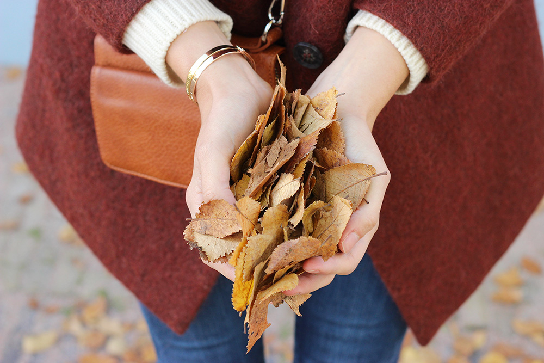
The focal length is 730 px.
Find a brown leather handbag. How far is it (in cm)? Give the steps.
Location: (154, 112)
Edge pixels: (97, 140), (283, 48)
Span in pixels = sqrt((283 - 97)^2 + (140 - 48)^2) = 208 px
Real span ≈ 19.6 cm
Depth = focal length * real span / span in pixels = 730 * 19.6 / 208 = 68.8 cm
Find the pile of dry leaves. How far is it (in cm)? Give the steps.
Location: (283, 202)
Edge pixels: (248, 350), (331, 88)
Span in pixels = sqrt((331 - 248)^2 + (350 - 88)^2) = 275 px
Real span ≈ 20.8 cm
Depth = focal length * real span / span in pixels = 730 * 20.8 / 275 = 55.2 cm
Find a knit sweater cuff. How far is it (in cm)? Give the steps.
Location: (398, 42)
Edge pixels: (358, 12), (423, 77)
Span in pixels = sqrt((423 - 358)^2 + (77 - 12)^2) = 92 px
Real span ≈ 7.5 cm
Depth = focal length * real span / span in pixels = 730 * 7.5 / 92 = 59.5 cm
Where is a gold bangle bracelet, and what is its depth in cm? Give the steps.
Location: (209, 61)
Edge pixels: (185, 84), (238, 46)
Span in pixels = sqrt((238 - 185)^2 + (84 - 46)^2) = 65 px
Real span ≈ 5.3 cm
Depth = focal length * real span / span in pixels = 730 * 5.3 / 65 = 59.5 cm
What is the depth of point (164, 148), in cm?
69.6
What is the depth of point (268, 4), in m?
0.657
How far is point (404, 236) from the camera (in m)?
0.728
